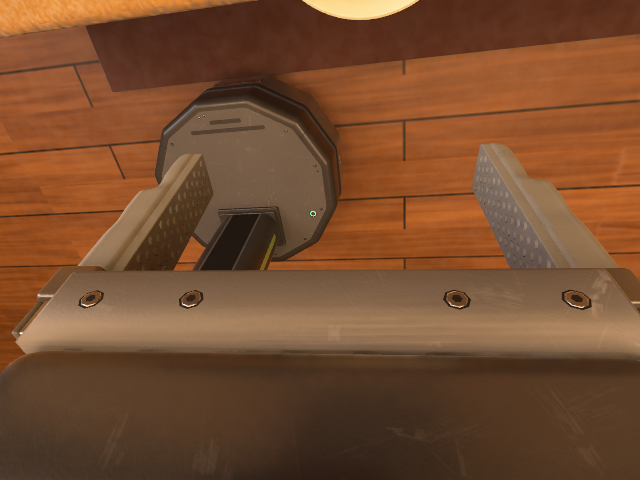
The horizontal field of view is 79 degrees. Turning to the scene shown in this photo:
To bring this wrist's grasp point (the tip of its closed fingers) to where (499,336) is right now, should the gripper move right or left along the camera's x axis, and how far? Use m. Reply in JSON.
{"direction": "right", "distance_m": 0.022}

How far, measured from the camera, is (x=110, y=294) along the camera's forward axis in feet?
0.255

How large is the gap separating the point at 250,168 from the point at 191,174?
35.56 inches

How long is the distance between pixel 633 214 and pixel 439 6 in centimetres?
90.6

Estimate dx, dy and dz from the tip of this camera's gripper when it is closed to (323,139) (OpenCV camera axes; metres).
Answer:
(0.002, -0.237, 0.860)

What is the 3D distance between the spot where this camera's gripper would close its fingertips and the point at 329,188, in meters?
0.879

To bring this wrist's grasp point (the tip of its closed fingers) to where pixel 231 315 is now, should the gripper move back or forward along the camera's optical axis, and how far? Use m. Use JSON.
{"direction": "back", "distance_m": 0.090}

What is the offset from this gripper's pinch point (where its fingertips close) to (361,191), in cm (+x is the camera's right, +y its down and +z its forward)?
(13.4, -13.6, 115.1)

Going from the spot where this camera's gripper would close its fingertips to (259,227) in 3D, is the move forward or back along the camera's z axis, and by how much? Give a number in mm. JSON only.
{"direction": "forward", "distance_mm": 861}

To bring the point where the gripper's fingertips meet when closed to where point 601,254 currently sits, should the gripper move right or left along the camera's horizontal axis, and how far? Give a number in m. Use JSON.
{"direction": "right", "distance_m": 0.062}

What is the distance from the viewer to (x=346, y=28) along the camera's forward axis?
1027 mm

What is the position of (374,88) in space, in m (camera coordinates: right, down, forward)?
(0.158, -0.440, 1.118)

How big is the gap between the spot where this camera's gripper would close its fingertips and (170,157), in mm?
987

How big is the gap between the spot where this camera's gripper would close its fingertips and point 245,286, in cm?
9.5

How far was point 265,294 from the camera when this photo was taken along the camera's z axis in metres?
0.075

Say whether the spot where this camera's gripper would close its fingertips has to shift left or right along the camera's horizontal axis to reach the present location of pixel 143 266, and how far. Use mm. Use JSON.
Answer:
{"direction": "left", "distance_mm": 60}

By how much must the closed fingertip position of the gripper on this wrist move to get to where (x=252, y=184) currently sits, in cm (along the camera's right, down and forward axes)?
(-19.2, -12.3, 89.2)

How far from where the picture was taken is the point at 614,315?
0.065 meters

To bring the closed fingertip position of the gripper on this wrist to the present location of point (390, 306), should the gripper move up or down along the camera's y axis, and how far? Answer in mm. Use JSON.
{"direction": "down", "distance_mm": 41}

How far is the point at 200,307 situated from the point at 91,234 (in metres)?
1.764
